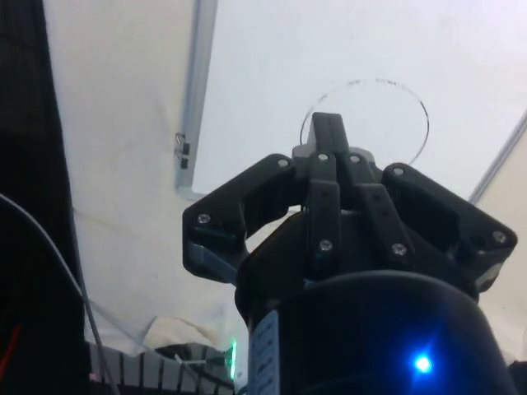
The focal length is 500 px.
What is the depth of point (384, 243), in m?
0.136
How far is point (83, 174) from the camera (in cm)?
67.4
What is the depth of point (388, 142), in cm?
60.6
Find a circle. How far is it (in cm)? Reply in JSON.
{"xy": [384, 117], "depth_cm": 58.2}
